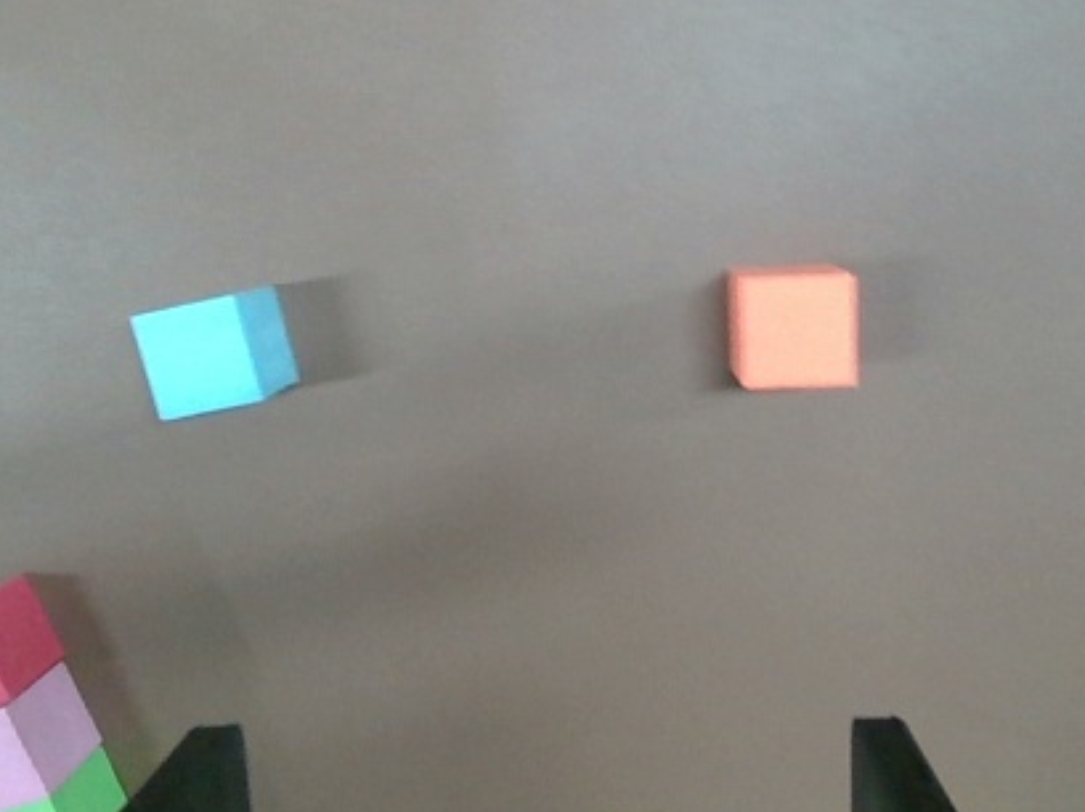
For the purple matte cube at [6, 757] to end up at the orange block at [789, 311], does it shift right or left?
Right.
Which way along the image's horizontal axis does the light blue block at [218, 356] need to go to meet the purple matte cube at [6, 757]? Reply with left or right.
Left.
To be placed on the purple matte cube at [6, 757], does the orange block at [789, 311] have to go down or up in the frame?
Down.
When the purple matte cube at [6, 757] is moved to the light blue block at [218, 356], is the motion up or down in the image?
Up.
